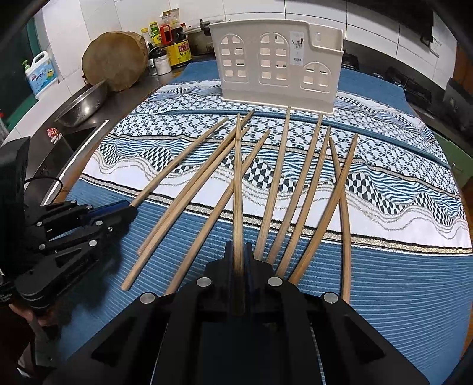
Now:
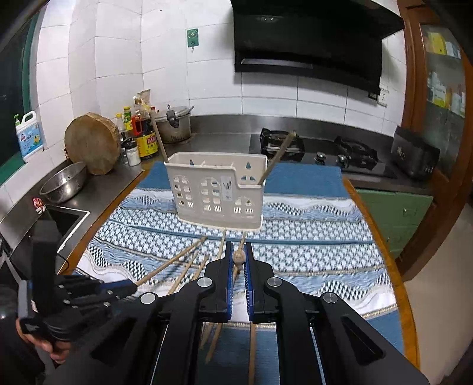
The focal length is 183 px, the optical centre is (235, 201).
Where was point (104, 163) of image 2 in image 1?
[128, 75]
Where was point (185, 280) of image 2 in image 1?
[234, 162]
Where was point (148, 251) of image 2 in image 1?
[179, 132]
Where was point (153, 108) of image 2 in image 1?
[183, 25]
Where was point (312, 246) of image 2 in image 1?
[396, 146]
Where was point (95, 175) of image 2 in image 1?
[118, 91]
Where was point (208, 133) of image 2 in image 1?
hidden
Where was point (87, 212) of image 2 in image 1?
[105, 120]
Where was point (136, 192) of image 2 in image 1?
[166, 87]
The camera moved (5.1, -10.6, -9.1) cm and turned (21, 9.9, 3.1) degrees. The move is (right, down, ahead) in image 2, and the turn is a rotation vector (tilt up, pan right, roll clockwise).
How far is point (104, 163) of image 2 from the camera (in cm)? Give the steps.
In image 1: (128, 75)
Lens distortion: too large to triangulate
Estimated depth ≈ 65.4 cm
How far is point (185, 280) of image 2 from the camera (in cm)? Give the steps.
In image 1: (234, 162)
Lens distortion: too large to triangulate
Estimated depth ≈ 28.9 cm
